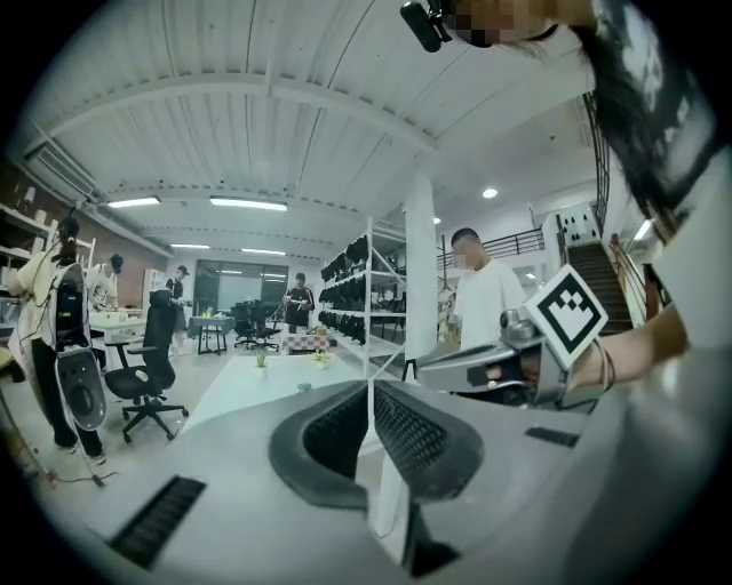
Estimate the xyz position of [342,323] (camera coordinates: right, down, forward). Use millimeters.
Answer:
(-293, 372, 2054)

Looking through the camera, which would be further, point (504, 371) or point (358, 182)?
point (358, 182)

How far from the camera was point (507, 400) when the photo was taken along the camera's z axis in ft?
0.406

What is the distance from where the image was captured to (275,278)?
5.181m

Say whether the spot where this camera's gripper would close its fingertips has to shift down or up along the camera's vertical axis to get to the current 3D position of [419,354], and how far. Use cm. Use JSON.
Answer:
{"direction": "down", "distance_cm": 55.0}

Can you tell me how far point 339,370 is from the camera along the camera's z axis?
2.679 feet

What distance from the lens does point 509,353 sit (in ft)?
0.400

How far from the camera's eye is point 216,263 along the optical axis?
4392mm

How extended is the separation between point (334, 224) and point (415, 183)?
7.757 feet

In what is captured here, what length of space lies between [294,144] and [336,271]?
1.807m

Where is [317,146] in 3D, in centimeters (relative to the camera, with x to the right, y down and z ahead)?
(-58.7, -175.2, 164.6)

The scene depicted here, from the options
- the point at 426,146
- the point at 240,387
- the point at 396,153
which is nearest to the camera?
the point at 240,387

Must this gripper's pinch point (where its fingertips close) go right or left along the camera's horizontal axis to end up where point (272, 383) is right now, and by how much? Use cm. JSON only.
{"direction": "left", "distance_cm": 39.2}

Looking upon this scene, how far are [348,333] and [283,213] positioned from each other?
2.904 meters

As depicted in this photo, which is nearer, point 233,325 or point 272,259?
point 233,325

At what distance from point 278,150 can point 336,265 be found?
1738 millimetres

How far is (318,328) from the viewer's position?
8.161 ft

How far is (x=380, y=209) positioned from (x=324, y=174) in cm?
127.5

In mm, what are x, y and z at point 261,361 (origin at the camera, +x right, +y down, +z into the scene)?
(-454, 295, 648)

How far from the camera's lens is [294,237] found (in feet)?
14.556

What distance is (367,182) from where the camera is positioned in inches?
91.29

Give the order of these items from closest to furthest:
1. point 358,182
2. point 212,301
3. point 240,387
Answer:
point 240,387 < point 358,182 < point 212,301

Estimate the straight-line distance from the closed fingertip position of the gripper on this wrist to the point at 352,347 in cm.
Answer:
190.9

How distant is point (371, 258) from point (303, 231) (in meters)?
3.183

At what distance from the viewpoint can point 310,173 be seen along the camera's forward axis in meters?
2.096

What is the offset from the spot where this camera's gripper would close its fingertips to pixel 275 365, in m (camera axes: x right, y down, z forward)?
(-0.492, 0.327, 0.700)

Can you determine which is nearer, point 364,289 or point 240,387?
point 240,387
